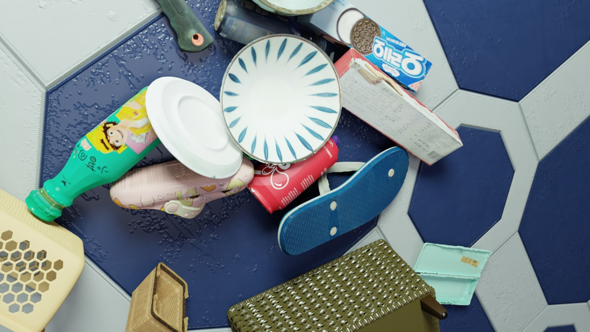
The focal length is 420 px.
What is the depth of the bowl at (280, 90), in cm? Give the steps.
Edges: (280, 33), (280, 164)
Real size ≈ 18.7 cm
Apparent size = 164 - 33 = 131 px
Depth = focal length × real size / apparent size = 420 × 18.7 / 131 = 60.0 cm
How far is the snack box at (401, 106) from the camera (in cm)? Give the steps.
Edges: (334, 63), (447, 154)
Real size ≈ 23.7 cm
Apparent size = √((447 - 334)² + (154 - 63)²) = 145 px
Depth = focal length × real size / apparent size = 420 × 23.7 / 145 = 68.6 cm
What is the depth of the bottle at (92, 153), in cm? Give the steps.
Edges: (32, 213), (149, 119)
Real size ≈ 19.4 cm
Apparent size = √((149 - 32)² + (213 - 119)²) = 150 px
Depth = focal length × real size / apparent size = 420 × 19.4 / 150 = 54.3 cm
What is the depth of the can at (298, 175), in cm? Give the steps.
Edges: (259, 202), (335, 135)
Real size ≈ 15.7 cm
Apparent size = √((335 - 259)² + (202 - 135)²) = 101 px
Depth = focal length × real size / apparent size = 420 × 15.7 / 101 = 65.3 cm
